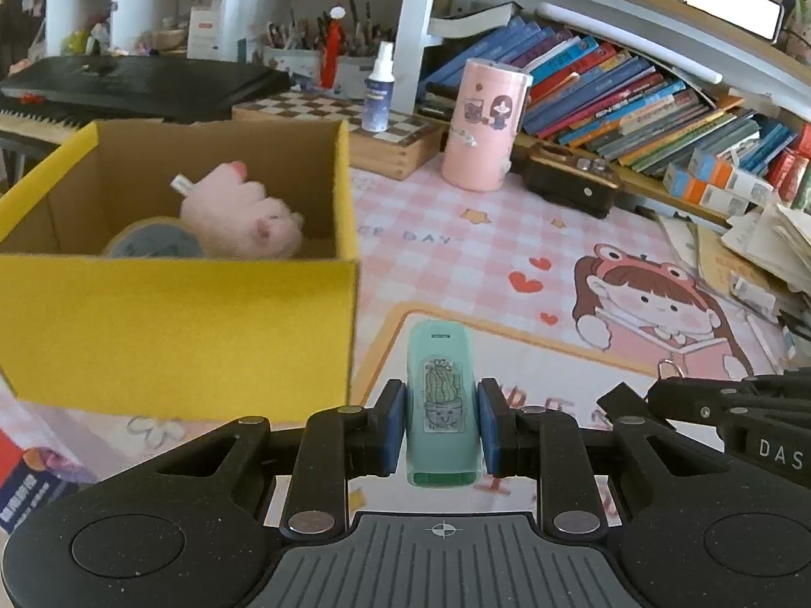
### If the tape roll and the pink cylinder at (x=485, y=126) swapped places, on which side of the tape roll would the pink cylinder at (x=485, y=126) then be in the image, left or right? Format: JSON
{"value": "left"}

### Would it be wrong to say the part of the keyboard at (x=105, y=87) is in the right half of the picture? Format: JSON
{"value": "yes"}

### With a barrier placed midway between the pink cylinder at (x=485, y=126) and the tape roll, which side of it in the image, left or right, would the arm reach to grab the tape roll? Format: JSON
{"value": "left"}

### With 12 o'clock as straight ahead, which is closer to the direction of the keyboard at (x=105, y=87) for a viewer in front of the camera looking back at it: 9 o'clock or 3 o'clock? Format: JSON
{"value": "3 o'clock"}

